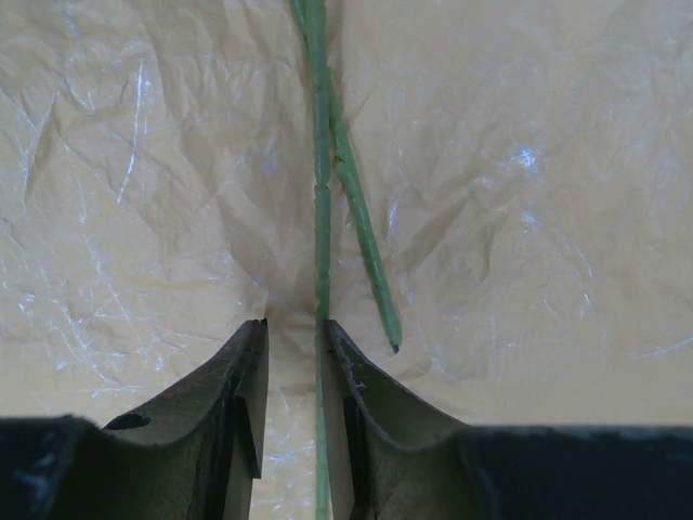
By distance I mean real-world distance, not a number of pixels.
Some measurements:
* **distance from pixel column 329, row 283 to pixel column 383, row 50:** 6.9 cm
* **camera depth of pixel column 115, row 387:** 15.3 cm
* **pixel column 108, row 53 depth value:** 11.8 cm
* **distance camera to pixel column 383, row 50:** 12.7 cm
* **camera-to-pixel column 210, row 101 distance:** 12.6 cm
